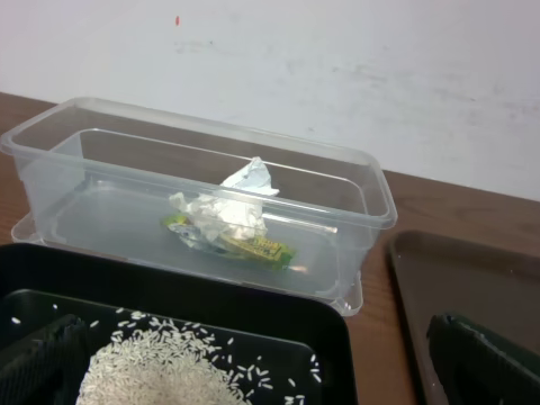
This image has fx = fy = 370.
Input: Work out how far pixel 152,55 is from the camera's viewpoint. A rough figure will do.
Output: approximately 22 inches
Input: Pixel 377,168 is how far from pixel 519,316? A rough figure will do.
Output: approximately 8 inches
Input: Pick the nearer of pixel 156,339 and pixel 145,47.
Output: pixel 156,339
